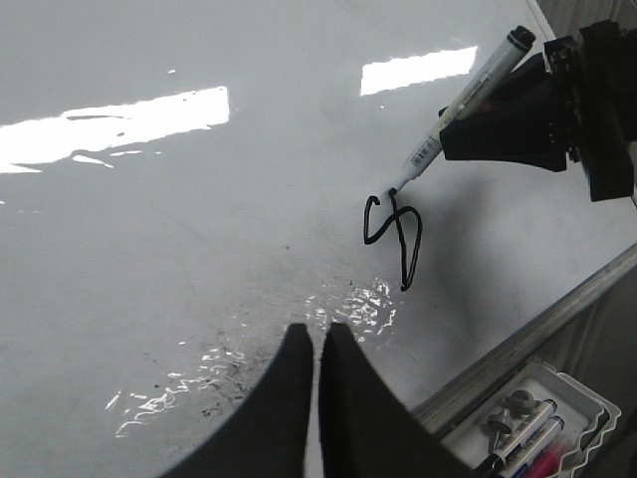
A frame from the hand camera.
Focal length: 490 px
<question>Is the marker located at x=512, y=50 located at the right of the gripper, in this picture?</question>
<answer>yes</answer>
<question>Compute the distance along the gripper's forward axis from the finger tips to the marker located at x=512, y=50. Report lengths in centimeters. Reply in plain English.</question>
<answer>That'd be 19.6 centimetres.</answer>
<question>How far above or below the gripper's pointing line is the marker located at x=512, y=50 in the wrist camera image, in centimeters? Reply in plain English.</question>
<answer>A correction of 6.3 centimetres up.</answer>
